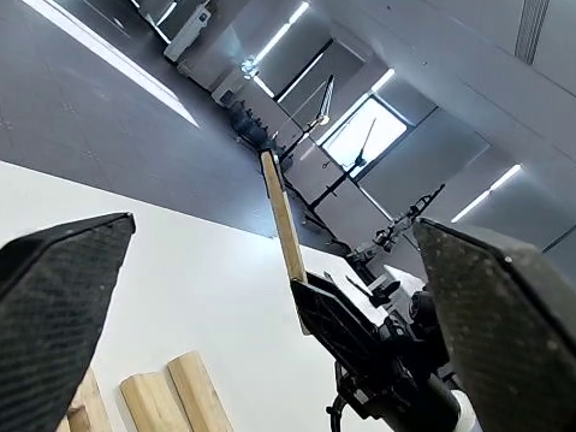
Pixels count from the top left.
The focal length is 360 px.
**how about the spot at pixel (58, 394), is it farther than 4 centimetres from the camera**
Yes.

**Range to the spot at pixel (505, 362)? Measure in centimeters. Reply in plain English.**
6.2 centimetres, roughly.

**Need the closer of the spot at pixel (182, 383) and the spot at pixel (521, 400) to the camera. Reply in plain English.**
The spot at pixel (521, 400) sits closer.

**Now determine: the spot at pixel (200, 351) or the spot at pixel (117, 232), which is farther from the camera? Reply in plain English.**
The spot at pixel (200, 351) is the farther one.

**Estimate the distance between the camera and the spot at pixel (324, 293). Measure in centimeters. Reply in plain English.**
The camera is 28.8 centimetres from the spot at pixel (324, 293).

